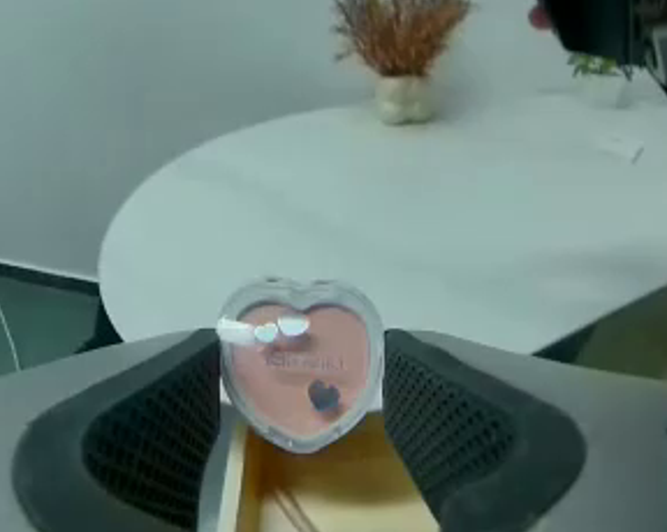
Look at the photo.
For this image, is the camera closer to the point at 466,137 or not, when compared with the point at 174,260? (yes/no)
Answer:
no
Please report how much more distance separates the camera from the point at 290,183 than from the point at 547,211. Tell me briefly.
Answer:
I'd say 83 mm.
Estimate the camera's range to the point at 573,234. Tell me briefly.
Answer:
Roughly 322 mm.
